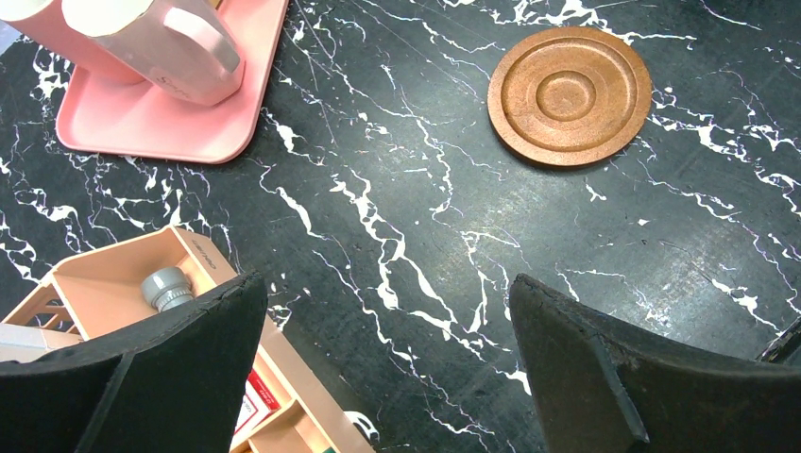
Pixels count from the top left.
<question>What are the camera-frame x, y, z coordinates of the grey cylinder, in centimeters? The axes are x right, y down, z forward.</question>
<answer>(-17.2, 4.2, 30.7)</answer>
